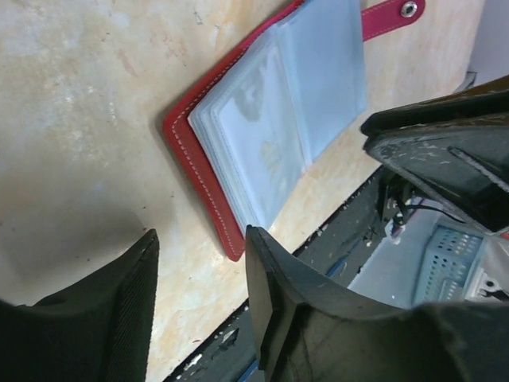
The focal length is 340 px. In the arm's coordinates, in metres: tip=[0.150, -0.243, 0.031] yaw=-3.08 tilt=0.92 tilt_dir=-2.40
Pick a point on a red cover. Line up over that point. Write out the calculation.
Red cover: pixel (382, 19)
Spot straight below the gripper: (174, 221)
Gap right in the image ≈ 0.168 m
Gap up in the image ≈ 0.101 m
Image right, in the arm's axes = (cos(yaw), sin(yaw)) = (cos(-3.08), sin(-3.08)) = (-0.998, -0.062)
Image up, in the arm's axes = (-sin(yaw), cos(yaw)) = (0.062, -0.998)
Move = gap right × image right + gap up × image up = 0.168 × (-0.998, -0.062) + 0.101 × (0.062, -0.998) = (-0.161, -0.111) m
Goal = tip + move = (0.150, -0.243) + (-0.161, -0.111) = (-0.011, -0.354) m
Distance to move = √((-0.161)² + (-0.111)²) = 0.196 m
Lined up before moving (within 0.02 m)? 0.196 ≥ 0.02, so no
